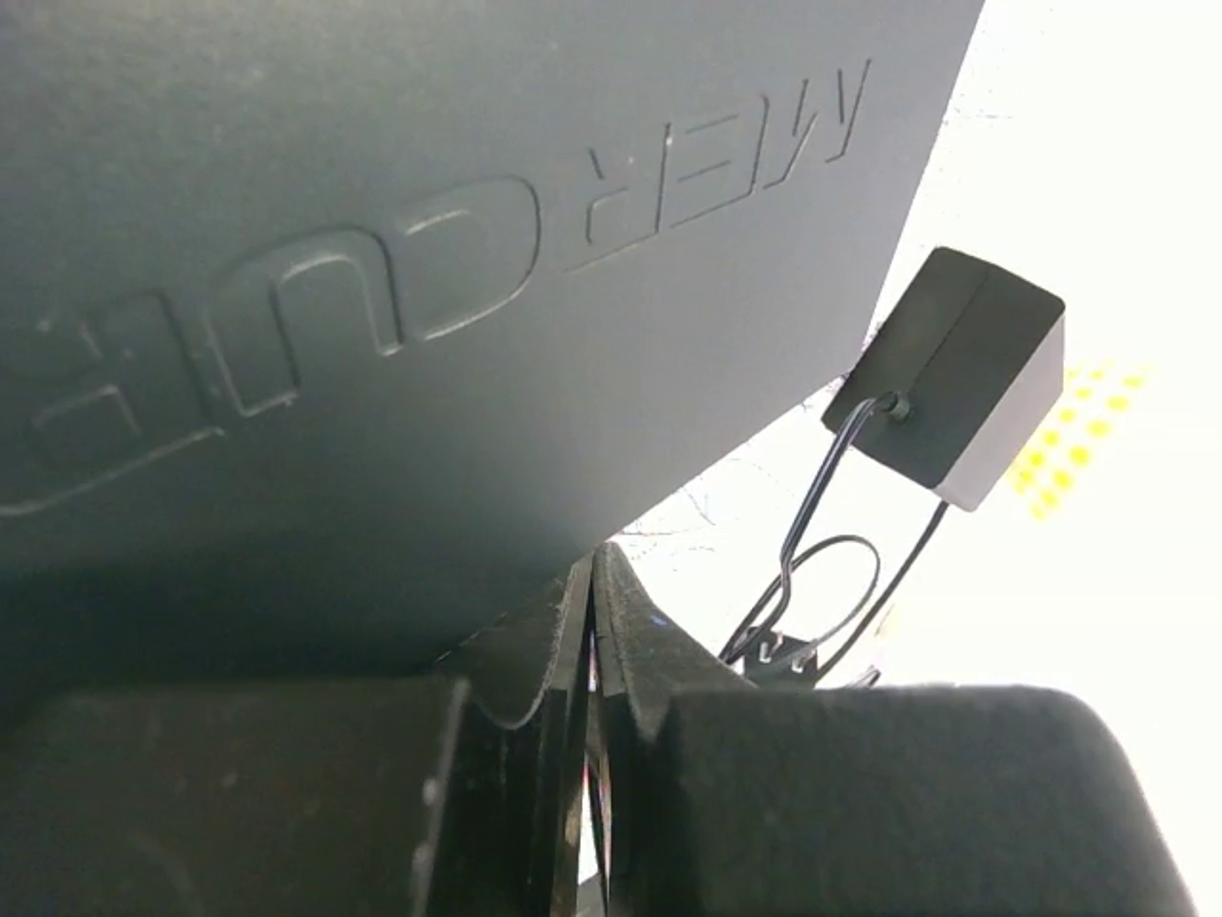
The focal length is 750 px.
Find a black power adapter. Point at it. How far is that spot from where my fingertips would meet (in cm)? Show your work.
Where the fingertips would meet: pixel (588, 556), depth ≈ 14.9 cm
Black power adapter: pixel (969, 348), depth ≈ 19.4 cm
Ahead = object depth - fingertip depth = 19.4 - 14.9 = 4.5 cm
Right of the fingertips ≈ 9.9 cm
Down from the fingertips ≈ -4.8 cm
Total distance = √(ahead² + right² + down²) = √(4.5² + 9.9² + (-4.8)²) = 11.9 cm
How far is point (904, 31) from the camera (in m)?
0.083
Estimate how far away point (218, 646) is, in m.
0.065
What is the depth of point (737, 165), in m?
0.077
